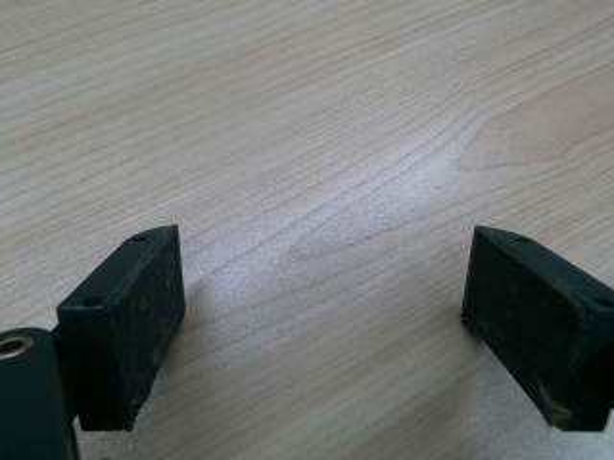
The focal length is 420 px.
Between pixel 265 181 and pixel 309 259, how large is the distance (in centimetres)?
2.9

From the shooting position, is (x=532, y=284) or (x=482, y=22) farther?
(x=482, y=22)

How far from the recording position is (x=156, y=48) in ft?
0.498

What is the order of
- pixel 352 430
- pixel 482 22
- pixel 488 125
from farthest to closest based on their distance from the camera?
pixel 482 22 → pixel 488 125 → pixel 352 430

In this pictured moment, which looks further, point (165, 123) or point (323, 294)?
point (165, 123)

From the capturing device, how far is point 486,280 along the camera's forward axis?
8.7 centimetres

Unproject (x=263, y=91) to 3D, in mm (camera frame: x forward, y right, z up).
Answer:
(143, -15, 48)

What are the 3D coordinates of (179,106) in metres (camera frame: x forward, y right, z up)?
(0.138, -0.043, 0.042)

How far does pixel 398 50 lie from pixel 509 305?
0.111m

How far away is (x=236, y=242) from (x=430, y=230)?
0.178ft

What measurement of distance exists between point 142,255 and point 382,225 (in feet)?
0.224

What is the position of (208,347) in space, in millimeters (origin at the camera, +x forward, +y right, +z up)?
(100, -24, -29)

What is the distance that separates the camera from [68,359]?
61mm

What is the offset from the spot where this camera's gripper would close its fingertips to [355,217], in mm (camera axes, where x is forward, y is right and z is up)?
(6, 11, 11)

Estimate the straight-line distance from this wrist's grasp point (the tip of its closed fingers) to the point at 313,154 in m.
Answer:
0.036

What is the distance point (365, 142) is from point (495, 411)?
8.2 centimetres

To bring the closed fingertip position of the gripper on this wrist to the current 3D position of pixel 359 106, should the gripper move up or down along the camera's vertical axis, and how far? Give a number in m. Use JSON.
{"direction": "up", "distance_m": 0.049}

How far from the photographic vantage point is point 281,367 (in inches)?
3.91

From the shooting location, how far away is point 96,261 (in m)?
0.110

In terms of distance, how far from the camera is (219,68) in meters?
0.148

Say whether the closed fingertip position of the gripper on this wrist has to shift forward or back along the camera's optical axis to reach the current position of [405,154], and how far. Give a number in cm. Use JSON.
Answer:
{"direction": "forward", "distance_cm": 1.8}

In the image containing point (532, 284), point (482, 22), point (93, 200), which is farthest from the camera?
point (482, 22)

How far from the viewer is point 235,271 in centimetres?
11.1

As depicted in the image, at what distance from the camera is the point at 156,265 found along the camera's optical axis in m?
0.077

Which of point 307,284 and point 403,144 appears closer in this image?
point 307,284

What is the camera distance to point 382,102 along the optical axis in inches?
5.62

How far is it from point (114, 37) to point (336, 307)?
0.132m
